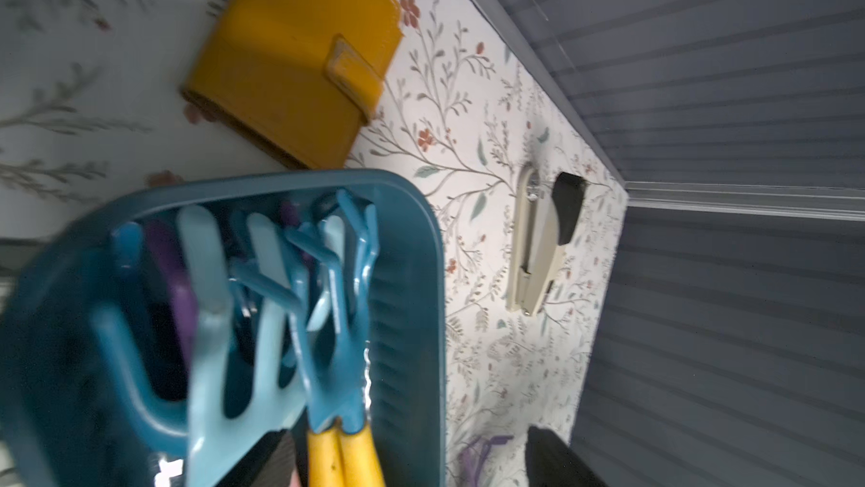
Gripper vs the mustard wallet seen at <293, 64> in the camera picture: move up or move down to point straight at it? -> Up
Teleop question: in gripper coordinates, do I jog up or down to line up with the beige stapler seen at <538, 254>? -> Down
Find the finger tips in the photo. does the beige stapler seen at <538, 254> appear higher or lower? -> Higher
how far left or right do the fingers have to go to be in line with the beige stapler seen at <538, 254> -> 142 millimeters right
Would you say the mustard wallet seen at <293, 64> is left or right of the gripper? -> Left
